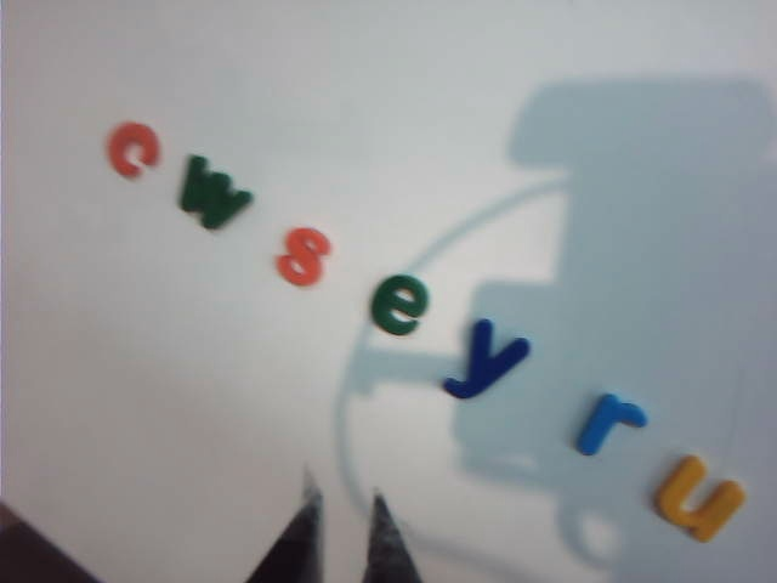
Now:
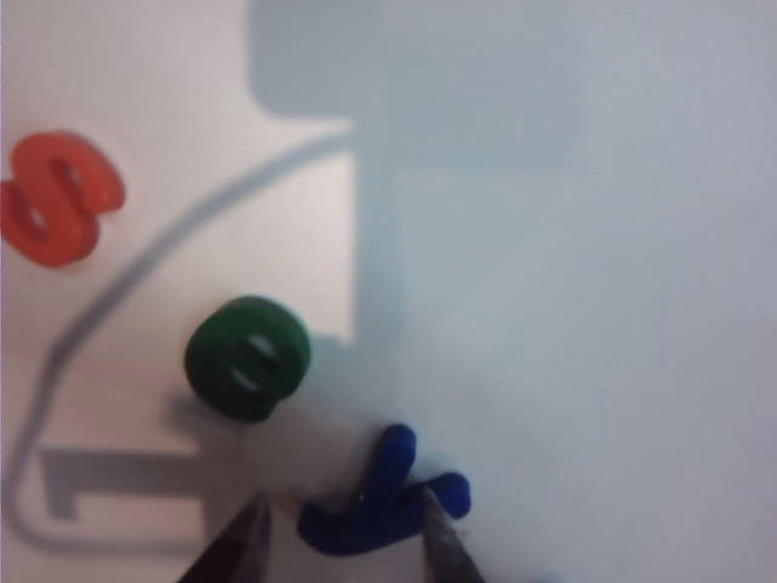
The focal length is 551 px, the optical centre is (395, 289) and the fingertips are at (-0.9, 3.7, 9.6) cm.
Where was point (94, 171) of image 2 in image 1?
[318, 240]
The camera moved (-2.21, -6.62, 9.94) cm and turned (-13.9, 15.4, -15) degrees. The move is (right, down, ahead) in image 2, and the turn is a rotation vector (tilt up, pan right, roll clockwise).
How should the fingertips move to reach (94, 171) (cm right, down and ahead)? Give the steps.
Same point in image 1: (318, 240)
Lens distortion: small
With the camera's turn undone = (318, 240) rotated by (13.9, -15.4, 15) degrees = (186, 48)
Disparity in y = 48 - 171 = -123 px
Pixels from centre = 48 - 289 = -241 px
Depth = (focal length · move down - pixels from centre · move ahead) / disparity = (551 · (-6.62) - (-241) · 9.94) / (-123) = (-3647.62 - (-2395.54)) / (-123) = -1252.08 / (-123) = 10.2 cm
Right of the camera = (x - centre x) · depth / focal length = (94 - 395) · 10.2 / 551 = -5.6 cm
Down from the camera = (y - centre y) · depth / focal length = (171 - 289) · 10.2 / 551 = -2.2 cm
Offset = (right, down, depth) - fingertips = (-5.6, -2.2, 10.2) - (-0.9, 3.7, 9.6) = (-4.7, -5.9, 0.6) cm
Between the fingers? no
